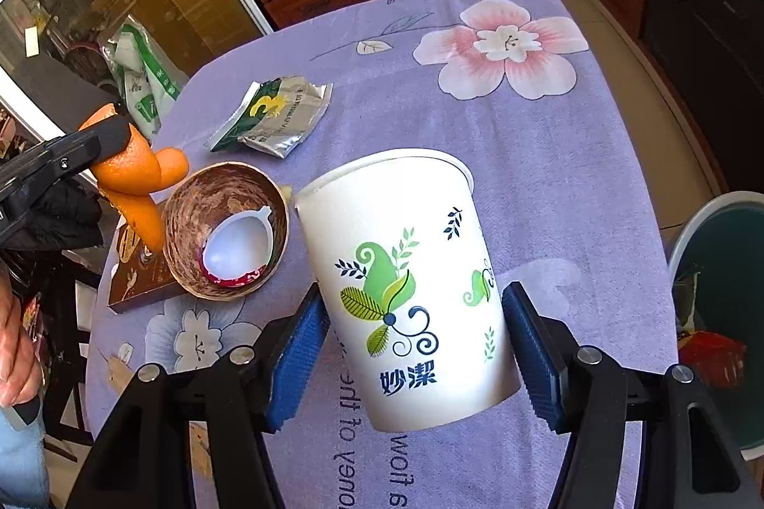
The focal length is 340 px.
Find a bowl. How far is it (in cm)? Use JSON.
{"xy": [221, 191], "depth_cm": 23.3}
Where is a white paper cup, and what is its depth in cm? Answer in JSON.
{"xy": [398, 256], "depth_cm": 9.0}
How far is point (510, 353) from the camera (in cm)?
9.4
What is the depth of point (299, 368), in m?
0.081
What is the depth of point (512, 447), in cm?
13.7
